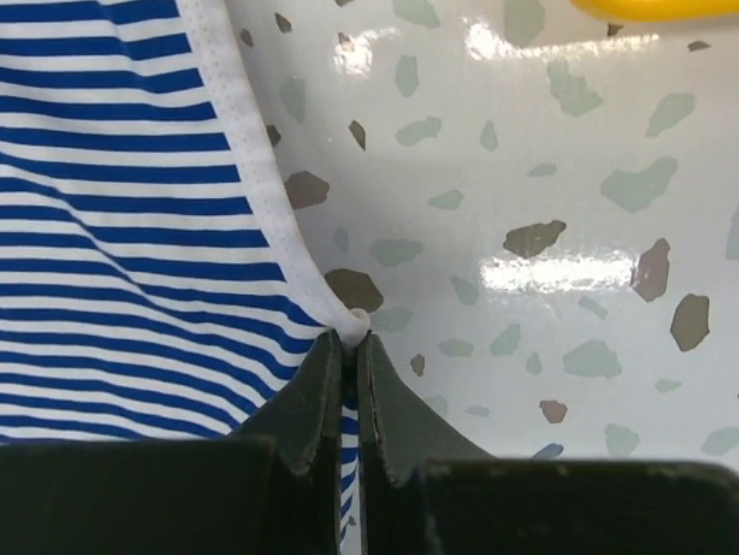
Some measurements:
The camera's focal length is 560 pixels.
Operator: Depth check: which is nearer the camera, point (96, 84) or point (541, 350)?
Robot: Point (96, 84) is in front.
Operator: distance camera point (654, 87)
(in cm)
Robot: Maybe 16.3 centimetres.
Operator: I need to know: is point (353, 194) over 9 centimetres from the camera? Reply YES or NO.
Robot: YES
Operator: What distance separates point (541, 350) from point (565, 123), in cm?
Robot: 7.6 centimetres
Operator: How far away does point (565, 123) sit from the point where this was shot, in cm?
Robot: Approximately 16.8 centimetres.
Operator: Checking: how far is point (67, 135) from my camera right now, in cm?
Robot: The camera is 16.9 centimetres from point (67, 135).
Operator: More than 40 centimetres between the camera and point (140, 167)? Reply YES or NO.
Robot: NO
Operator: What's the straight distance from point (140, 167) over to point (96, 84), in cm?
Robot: I'd say 2.7 centimetres.
